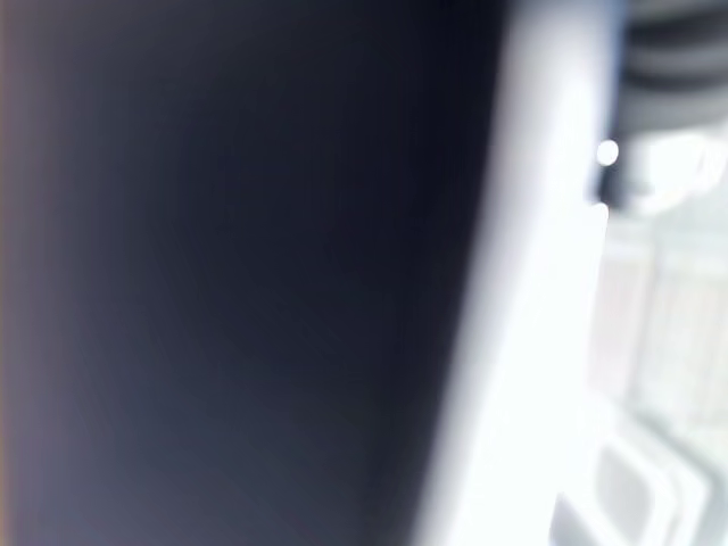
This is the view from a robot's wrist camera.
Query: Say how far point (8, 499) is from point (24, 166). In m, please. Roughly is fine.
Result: Around 0.10 m, point to point.
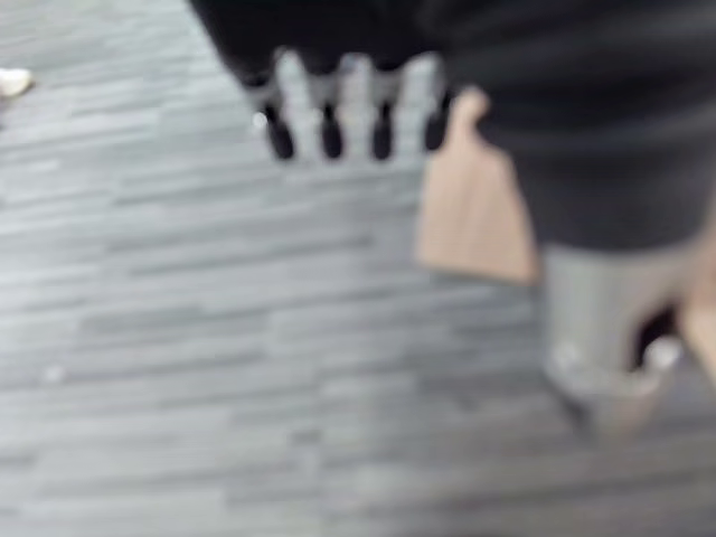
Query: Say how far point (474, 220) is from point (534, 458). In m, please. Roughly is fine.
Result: Around 0.30 m, point to point.
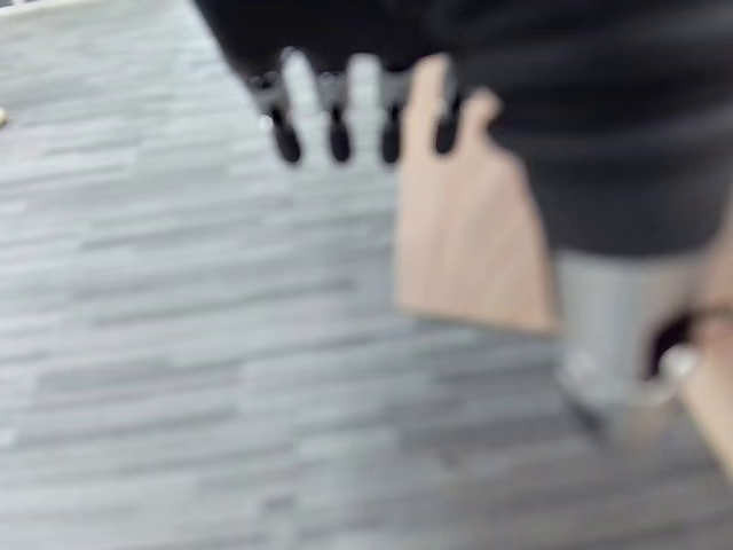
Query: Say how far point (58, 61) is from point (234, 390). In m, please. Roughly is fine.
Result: Around 1.87 m, point to point.
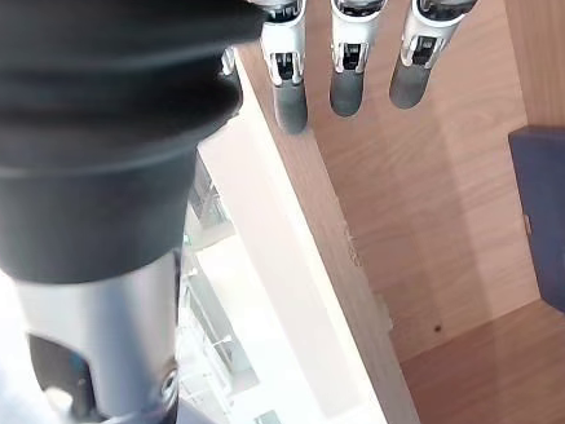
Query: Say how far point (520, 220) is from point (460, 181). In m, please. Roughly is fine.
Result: Around 0.09 m, point to point.
